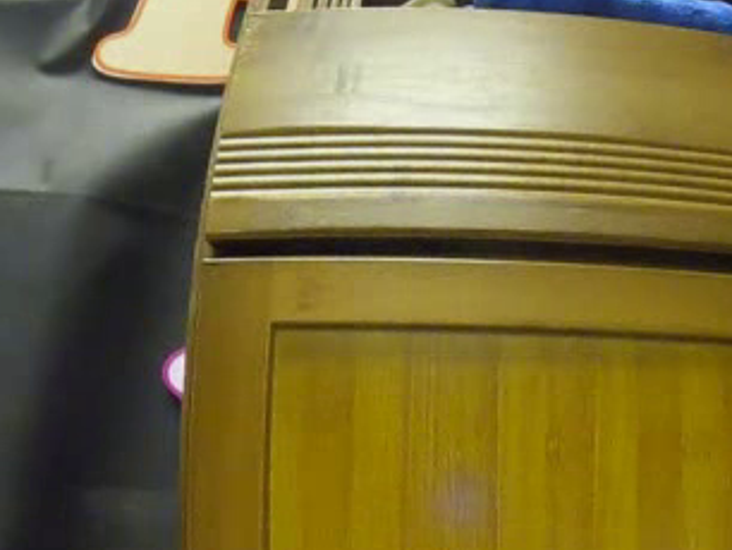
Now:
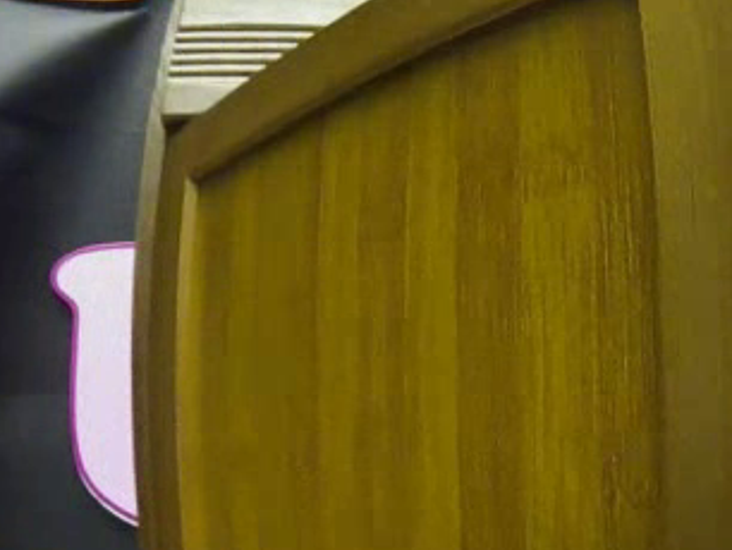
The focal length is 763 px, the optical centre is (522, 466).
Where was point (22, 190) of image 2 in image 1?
[131, 282]
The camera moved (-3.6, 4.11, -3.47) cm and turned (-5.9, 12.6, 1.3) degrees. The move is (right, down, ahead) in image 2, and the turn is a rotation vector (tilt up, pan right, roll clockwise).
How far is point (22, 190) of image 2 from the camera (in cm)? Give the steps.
Same point in image 1: (131, 282)
Lens distortion: too large to triangulate
Estimated depth ≈ 52.0 cm
